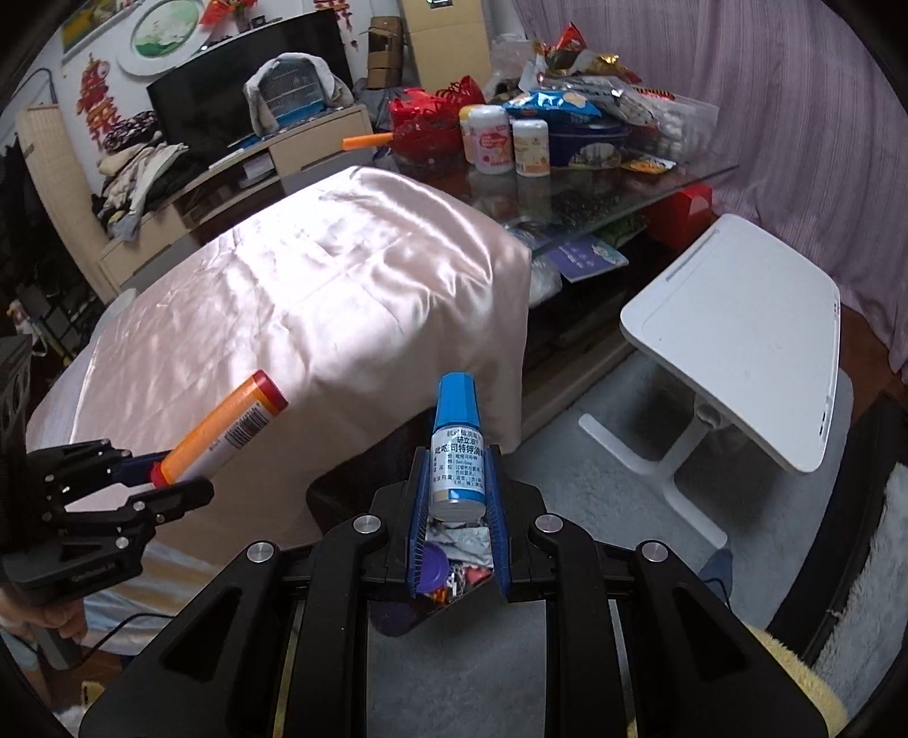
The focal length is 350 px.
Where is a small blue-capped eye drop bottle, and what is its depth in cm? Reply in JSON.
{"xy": [455, 482], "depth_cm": 10.6}
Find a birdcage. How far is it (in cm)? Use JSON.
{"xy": [294, 98], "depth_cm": 114.3}
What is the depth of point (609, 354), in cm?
63.5
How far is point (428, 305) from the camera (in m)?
0.273
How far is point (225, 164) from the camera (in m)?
1.099
